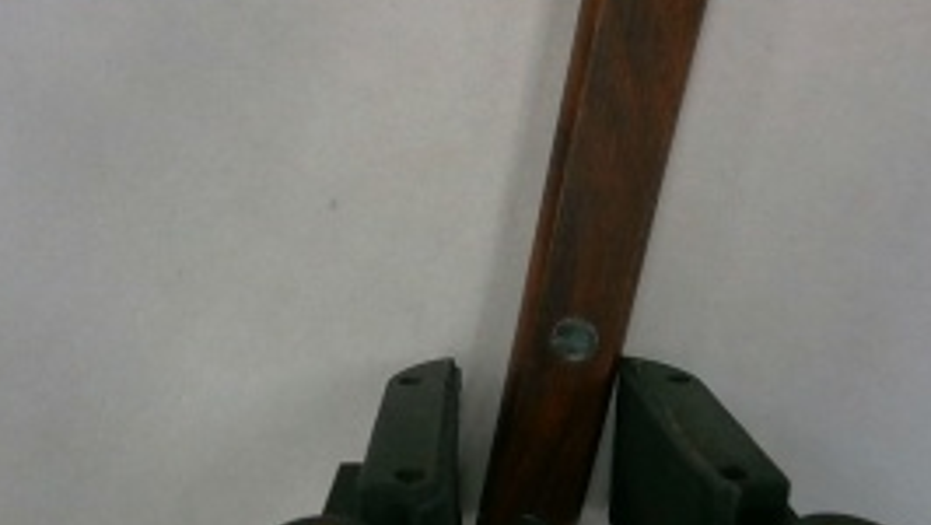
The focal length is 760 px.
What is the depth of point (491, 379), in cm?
10.9
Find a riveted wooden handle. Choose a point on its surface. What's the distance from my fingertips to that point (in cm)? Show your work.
Where the fingertips would meet: at (540, 418), depth ≈ 11.4 cm
Riveted wooden handle: at (610, 159), depth ≈ 8.6 cm
Ahead = object depth − fingertip depth = 8.6 − 11.4 = -2.8 cm
Right of the fingertips ≈ 0.6 cm
Down from the fingertips ≈ -3.1 cm
Total distance = √(ahead² + right² + down²) = √((-2.8)² + 0.6² + (-3.1)²) = 4.2 cm
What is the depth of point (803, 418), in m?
0.110
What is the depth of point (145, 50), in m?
0.105
